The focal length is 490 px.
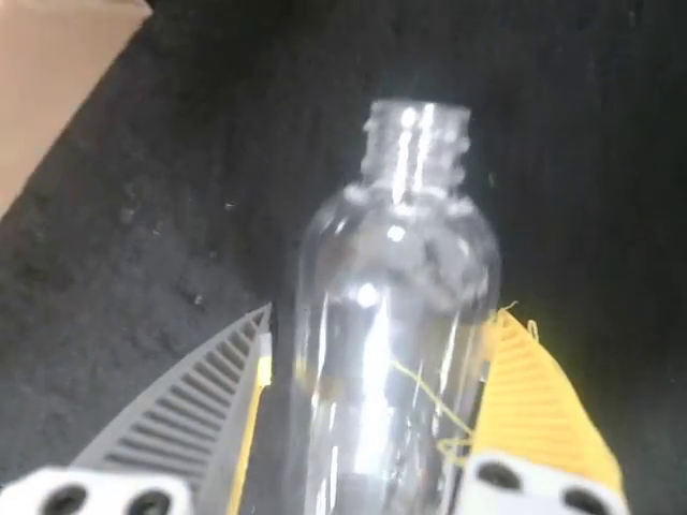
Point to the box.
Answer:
(49, 75)

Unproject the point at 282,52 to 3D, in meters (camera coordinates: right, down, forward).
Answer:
(-0.011, -0.046, 0.114)

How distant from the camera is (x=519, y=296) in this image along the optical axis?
0.440 ft

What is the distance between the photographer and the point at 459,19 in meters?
0.110

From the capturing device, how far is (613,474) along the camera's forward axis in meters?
0.077

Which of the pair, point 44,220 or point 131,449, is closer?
point 131,449

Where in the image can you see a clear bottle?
[392,311]

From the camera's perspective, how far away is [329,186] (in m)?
0.124

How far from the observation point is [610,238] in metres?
0.127

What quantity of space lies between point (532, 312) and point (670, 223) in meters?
0.041

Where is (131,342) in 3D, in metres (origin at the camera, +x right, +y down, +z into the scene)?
(-0.057, 0.026, 0.141)

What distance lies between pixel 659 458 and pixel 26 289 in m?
0.198

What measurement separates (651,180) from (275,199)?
9.4 centimetres

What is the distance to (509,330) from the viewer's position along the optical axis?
0.116 meters

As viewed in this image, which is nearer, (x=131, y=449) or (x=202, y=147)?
(x=131, y=449)

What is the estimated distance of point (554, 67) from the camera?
113mm

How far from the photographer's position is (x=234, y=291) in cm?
13.5

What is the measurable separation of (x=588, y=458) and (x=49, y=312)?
0.138m
